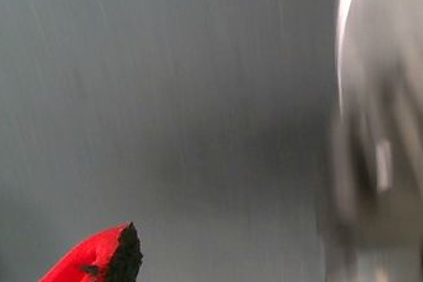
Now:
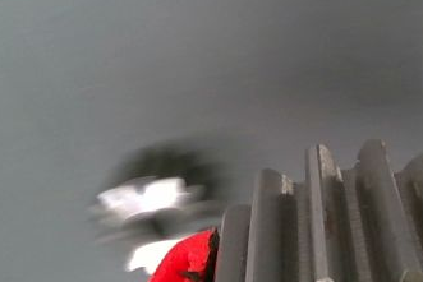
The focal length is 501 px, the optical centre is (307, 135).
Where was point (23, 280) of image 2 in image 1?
out of view
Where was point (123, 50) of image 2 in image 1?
out of view
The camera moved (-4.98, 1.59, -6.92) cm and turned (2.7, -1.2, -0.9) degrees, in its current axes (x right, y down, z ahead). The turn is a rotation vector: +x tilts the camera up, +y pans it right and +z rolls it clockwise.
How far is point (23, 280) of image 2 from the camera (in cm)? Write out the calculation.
In image 1: out of view, so can't triangulate
Depth ≈ 22.3 cm
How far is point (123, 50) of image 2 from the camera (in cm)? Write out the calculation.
In image 1: out of view, so can't triangulate
Depth ≈ 17.2 cm
